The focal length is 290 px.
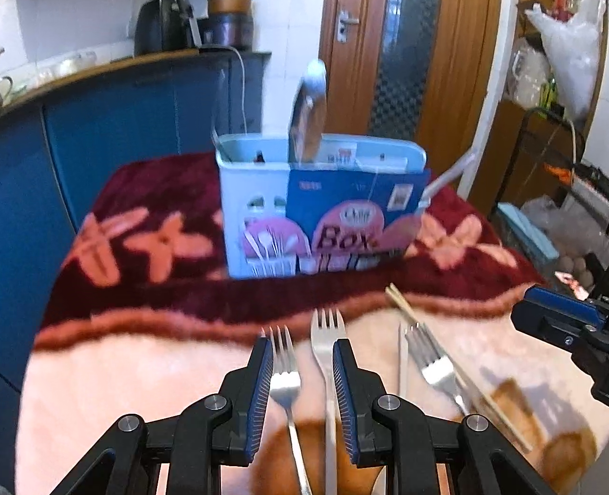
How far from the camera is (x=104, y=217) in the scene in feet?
1.036

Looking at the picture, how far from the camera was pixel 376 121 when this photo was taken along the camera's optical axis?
141.2 centimetres

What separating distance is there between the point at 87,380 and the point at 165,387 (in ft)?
0.228

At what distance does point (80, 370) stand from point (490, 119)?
1.663 meters

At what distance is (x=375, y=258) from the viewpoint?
279 millimetres

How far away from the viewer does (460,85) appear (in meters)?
1.154

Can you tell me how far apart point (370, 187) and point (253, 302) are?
0.131 metres

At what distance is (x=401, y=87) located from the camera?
126.7cm

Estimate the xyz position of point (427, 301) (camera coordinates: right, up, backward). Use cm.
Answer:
(11.4, -4.8, -24.9)

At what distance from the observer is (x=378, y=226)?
24.7 centimetres

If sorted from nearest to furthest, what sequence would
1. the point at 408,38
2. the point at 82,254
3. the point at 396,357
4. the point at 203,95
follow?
the point at 396,357 → the point at 82,254 → the point at 203,95 → the point at 408,38

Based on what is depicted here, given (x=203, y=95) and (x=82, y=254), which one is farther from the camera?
(x=203, y=95)

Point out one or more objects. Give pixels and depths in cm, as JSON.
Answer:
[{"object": "light blue utensil box", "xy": [265, 212], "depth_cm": 21.7}]

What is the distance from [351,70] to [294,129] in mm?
1392

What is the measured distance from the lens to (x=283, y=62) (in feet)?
4.344

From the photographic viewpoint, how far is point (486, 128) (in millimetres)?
1208

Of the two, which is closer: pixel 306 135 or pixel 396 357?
pixel 306 135

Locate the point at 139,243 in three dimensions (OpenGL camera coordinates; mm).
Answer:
(-180, 7, -283)
